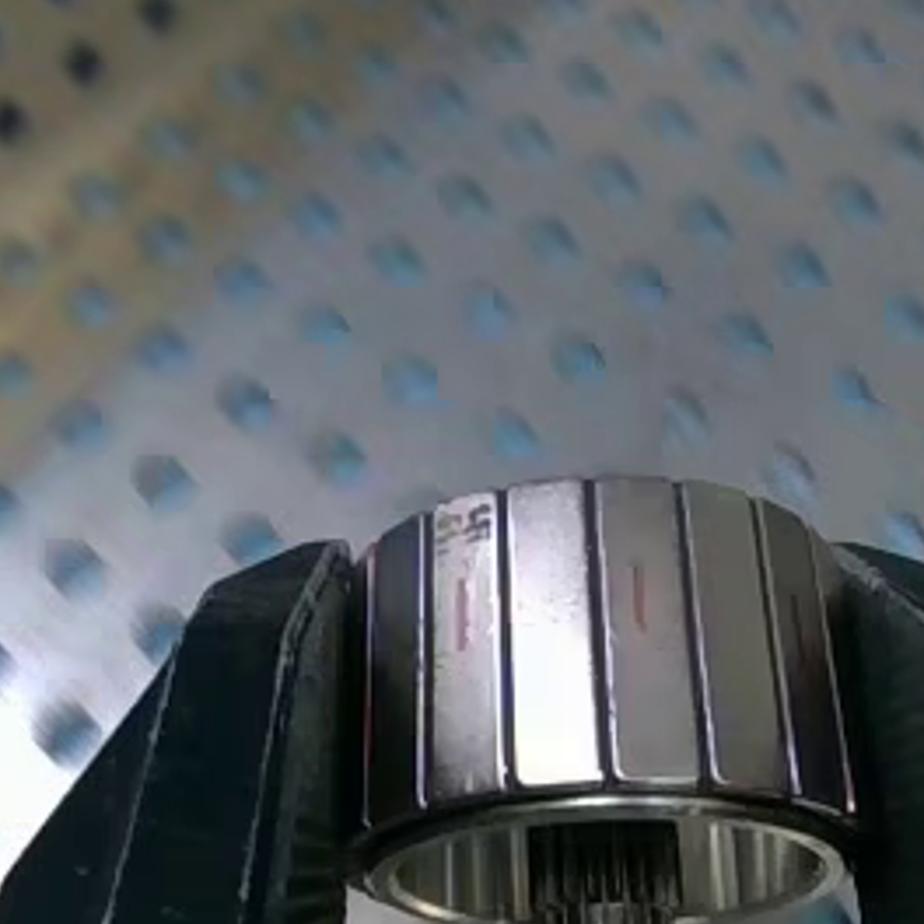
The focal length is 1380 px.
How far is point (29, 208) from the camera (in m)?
0.196
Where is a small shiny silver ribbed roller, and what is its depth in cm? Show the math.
Location: (603, 754)
Opposite edges: (365, 728), (841, 728)
Size in the image = 841 - 365 = 476 px
Real size ≈ 2.9 cm
Distance from the camera = focal length * real size / size in the image = 1380 * 2.9 / 476 = 8.4 cm
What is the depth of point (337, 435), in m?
0.174
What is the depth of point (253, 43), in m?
0.215
